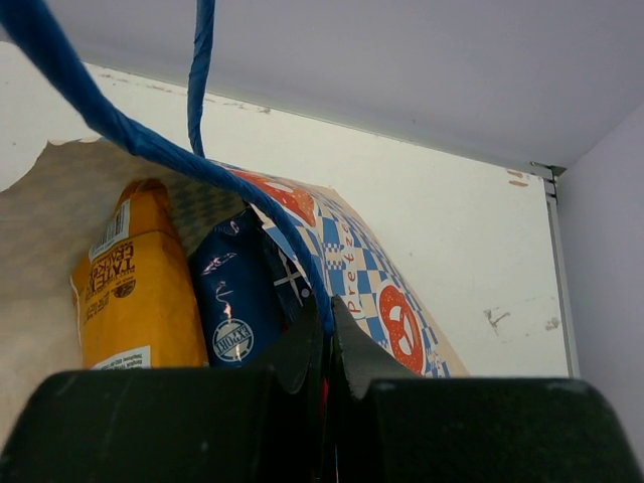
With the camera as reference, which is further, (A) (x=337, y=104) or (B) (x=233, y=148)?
(A) (x=337, y=104)

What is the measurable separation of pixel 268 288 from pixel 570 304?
1.615ft

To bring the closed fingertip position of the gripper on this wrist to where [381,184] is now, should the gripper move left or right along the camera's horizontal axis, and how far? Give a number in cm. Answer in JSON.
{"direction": "right", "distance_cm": 7.5}

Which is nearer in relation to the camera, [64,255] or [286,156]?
[64,255]

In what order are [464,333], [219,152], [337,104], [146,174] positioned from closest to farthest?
[146,174], [464,333], [219,152], [337,104]

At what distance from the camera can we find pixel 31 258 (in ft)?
0.783

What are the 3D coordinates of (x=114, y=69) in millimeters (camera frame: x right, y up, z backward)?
(-314, 259, -570)

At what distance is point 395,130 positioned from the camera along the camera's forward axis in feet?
2.044

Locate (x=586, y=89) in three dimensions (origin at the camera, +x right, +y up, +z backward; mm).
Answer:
(346, 215, -529)

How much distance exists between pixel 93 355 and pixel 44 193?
0.093m

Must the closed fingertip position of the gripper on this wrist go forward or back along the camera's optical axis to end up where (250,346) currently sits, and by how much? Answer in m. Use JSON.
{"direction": "forward", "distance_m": 0.079}

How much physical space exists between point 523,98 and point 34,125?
660 millimetres

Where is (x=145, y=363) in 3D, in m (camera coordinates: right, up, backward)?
(-0.088, -0.055, -0.187)

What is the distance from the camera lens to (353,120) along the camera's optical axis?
0.617m

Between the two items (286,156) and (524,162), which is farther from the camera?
(524,162)

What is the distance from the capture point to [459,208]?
1.861ft

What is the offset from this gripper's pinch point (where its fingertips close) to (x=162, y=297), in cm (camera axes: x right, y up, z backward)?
(-8.5, -0.8, -5.5)

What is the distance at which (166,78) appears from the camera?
0.582m

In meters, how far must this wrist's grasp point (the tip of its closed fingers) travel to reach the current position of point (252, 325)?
0.099

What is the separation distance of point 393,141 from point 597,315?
1.213 ft

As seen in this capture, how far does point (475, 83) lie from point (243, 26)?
1.071 feet

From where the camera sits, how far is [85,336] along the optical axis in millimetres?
220

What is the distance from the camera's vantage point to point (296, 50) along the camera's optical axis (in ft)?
1.788

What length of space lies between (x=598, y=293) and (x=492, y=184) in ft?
0.681

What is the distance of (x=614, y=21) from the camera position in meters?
0.452

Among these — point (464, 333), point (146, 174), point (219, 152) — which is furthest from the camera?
point (219, 152)

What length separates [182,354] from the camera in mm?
194
